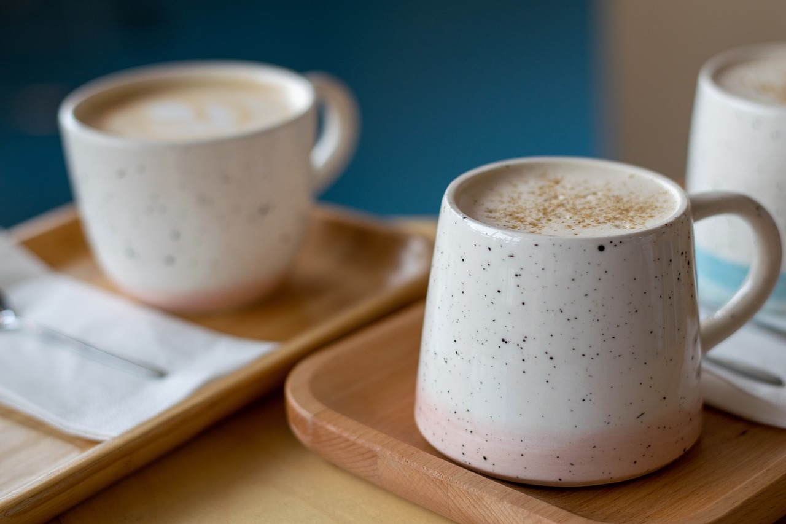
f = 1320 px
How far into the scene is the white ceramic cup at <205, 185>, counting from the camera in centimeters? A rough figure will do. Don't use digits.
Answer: fifty-three centimetres
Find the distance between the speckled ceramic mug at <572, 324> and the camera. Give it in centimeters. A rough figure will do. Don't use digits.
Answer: forty-one centimetres
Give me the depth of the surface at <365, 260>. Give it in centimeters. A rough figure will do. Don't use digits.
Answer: sixty-two centimetres
